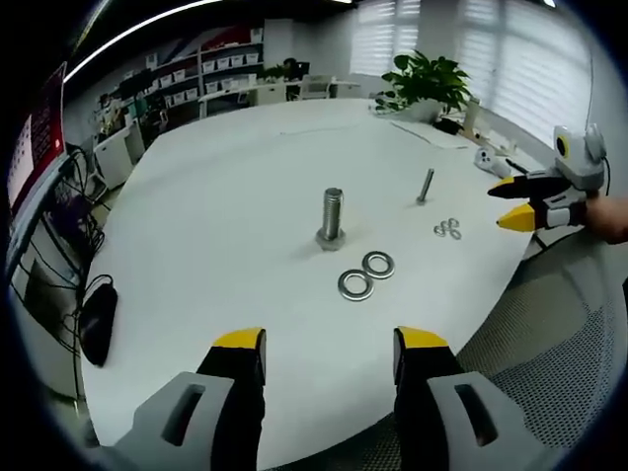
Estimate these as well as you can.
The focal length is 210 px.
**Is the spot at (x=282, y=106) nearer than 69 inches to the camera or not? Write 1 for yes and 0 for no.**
1

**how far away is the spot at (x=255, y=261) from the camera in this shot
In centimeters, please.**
22.3 centimeters from the camera.

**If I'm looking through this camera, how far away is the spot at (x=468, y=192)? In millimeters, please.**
About 337 millimeters from the camera.

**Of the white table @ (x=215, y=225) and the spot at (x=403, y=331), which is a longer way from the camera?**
The white table @ (x=215, y=225) sits farther back.

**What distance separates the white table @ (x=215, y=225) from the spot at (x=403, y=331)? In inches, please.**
Close to 10.1 inches.

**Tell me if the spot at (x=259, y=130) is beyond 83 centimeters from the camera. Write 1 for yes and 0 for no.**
0

